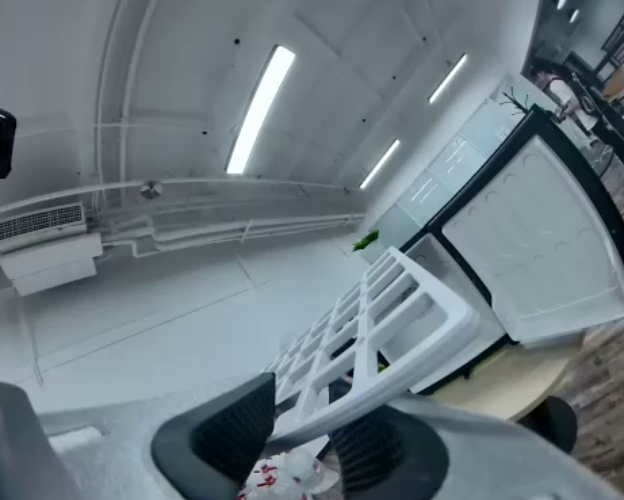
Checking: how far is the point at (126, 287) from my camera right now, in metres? It's about 1.957 m away.
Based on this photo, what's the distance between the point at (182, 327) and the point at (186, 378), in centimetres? It's about 59.3 cm.
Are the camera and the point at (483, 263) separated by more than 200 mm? Yes.
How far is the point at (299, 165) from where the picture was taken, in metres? The camera is 3.887 m from the point at (299, 165).
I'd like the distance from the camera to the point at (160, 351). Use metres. 1.701 m.
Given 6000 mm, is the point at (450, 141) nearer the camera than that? Yes.
